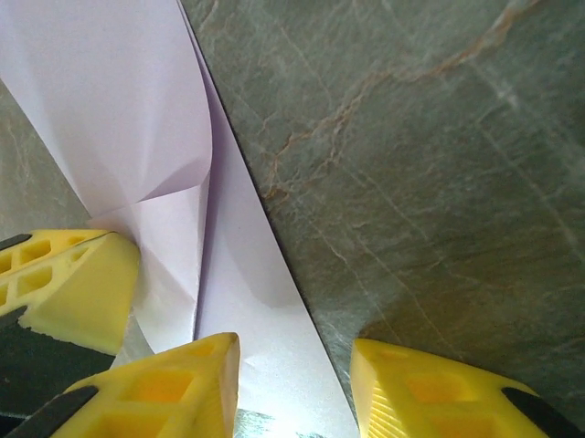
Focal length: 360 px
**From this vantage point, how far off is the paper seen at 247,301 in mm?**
108 millimeters.

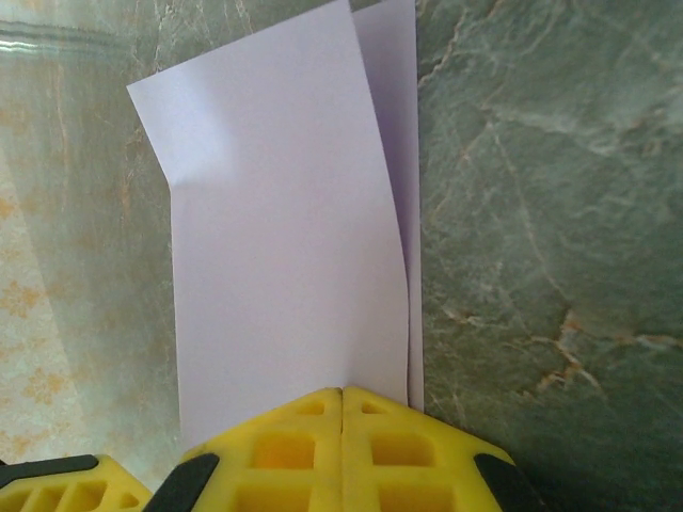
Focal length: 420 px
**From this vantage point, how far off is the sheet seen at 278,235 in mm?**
94 millimeters.

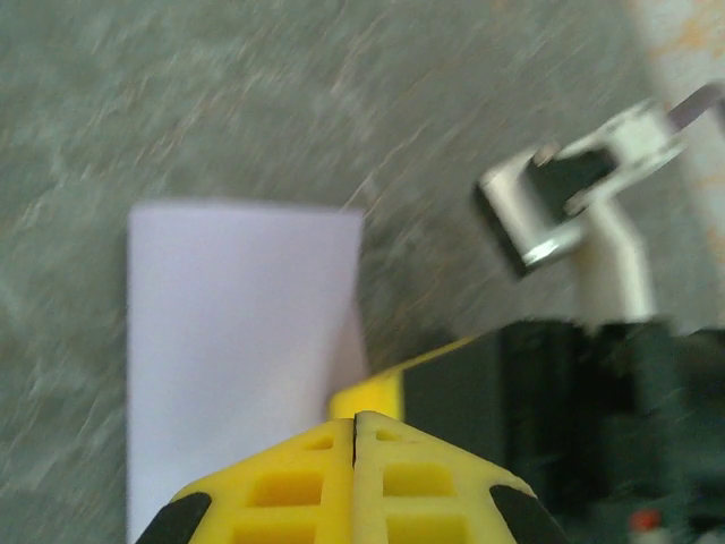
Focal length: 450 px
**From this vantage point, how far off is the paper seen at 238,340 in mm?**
154 millimeters.

